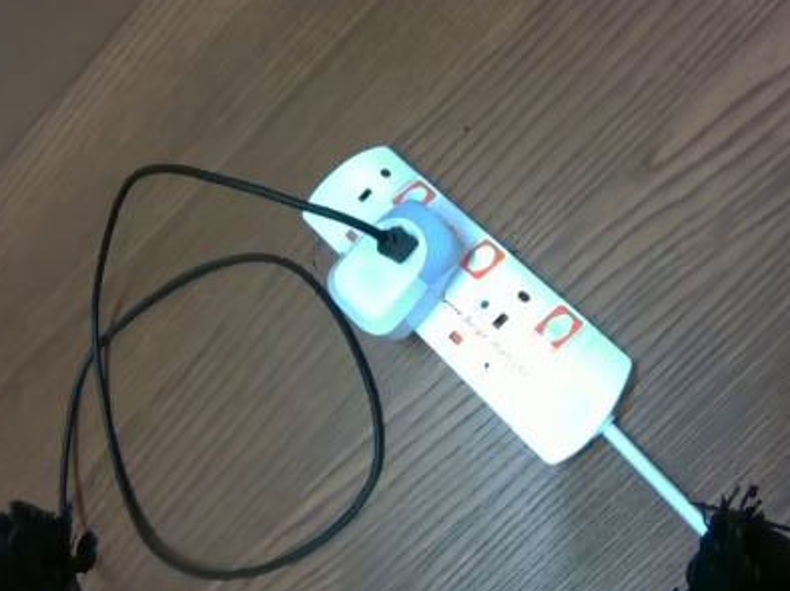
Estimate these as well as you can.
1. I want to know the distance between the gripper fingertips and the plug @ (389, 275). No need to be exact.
That's about 9 inches.
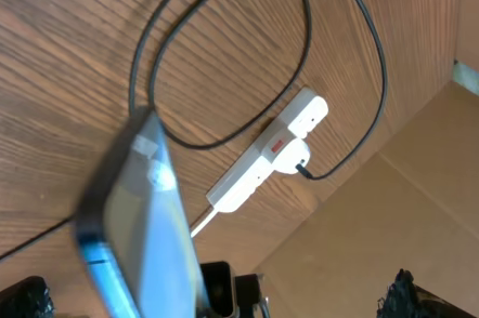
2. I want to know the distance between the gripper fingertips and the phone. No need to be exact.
That's about 1 inch.
